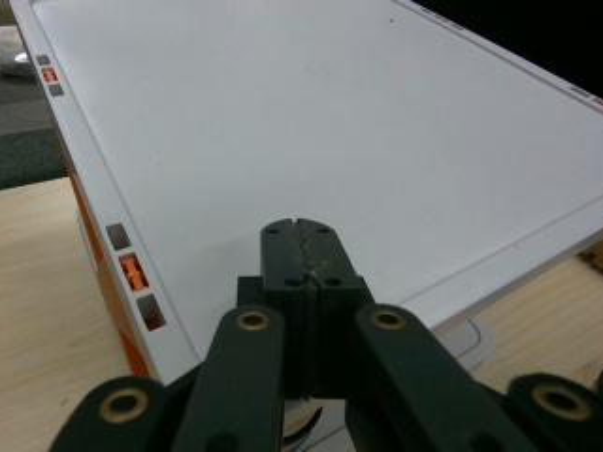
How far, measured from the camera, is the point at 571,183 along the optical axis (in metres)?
0.165

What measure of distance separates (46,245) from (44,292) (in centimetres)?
4.4

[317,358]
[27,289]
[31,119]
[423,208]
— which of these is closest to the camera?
[317,358]

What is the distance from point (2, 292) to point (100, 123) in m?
0.204

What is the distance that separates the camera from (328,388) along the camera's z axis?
0.080 metres

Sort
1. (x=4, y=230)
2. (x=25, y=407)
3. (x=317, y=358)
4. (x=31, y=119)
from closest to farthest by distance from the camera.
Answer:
(x=317, y=358), (x=25, y=407), (x=4, y=230), (x=31, y=119)

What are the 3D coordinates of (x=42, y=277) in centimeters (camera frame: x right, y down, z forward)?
(-18.9, 3.8, 28.0)

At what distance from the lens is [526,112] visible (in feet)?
0.658

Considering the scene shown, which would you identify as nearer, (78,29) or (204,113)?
(204,113)

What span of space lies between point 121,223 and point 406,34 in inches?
8.42

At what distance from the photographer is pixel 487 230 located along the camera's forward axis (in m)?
0.124

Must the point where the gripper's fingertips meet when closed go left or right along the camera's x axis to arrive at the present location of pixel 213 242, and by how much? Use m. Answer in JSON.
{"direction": "left", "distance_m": 0.020}

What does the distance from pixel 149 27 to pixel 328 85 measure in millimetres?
98

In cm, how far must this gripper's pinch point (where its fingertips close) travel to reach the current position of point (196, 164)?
4.5

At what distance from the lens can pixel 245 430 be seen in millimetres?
48

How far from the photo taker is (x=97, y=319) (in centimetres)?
26.8

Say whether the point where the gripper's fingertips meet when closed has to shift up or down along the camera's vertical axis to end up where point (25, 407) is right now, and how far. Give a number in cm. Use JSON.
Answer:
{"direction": "down", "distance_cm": 9.9}

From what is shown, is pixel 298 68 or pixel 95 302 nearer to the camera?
pixel 298 68

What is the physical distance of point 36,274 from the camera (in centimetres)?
28.0

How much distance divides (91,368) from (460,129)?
248 mm

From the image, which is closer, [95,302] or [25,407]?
[25,407]

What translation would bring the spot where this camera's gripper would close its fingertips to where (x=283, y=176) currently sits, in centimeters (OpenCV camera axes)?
(-0.4, -2.4, 2.0)

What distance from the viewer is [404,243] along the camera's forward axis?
113mm

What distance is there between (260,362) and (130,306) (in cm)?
3.5

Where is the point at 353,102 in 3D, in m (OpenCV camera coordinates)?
(0.022, -0.055, 0.184)

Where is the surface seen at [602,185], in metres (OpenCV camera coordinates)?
(0.115, -0.016, 0.169)

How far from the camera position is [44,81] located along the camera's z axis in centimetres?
15.1
